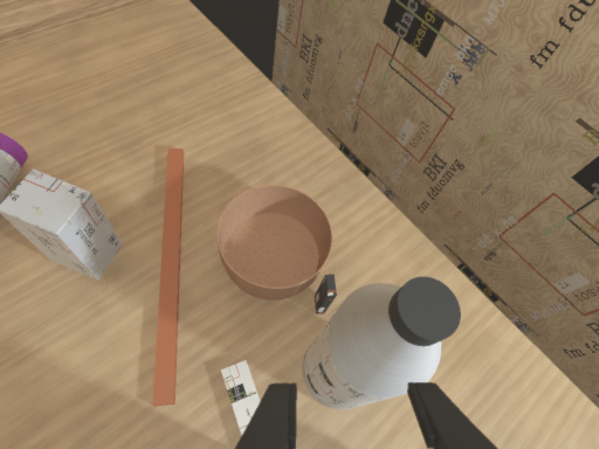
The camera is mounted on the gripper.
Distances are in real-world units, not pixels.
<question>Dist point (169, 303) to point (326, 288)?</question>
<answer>Approximately 14.0 centimetres</answer>
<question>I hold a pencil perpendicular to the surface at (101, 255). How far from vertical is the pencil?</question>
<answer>Approximately 90°</answer>
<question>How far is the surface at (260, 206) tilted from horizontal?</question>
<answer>Approximately 81°</answer>
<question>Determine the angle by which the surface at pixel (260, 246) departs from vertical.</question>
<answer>Approximately 90°</answer>
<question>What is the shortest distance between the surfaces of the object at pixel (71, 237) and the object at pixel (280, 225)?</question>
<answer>Approximately 9.0 centimetres</answer>
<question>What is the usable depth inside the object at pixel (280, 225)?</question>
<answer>Approximately 4.4 centimetres</answer>
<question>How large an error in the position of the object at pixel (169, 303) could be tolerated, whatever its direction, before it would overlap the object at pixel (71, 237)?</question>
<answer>Approximately 3.7 centimetres</answer>
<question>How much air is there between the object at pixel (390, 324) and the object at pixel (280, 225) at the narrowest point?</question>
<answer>Approximately 3.9 centimetres</answer>
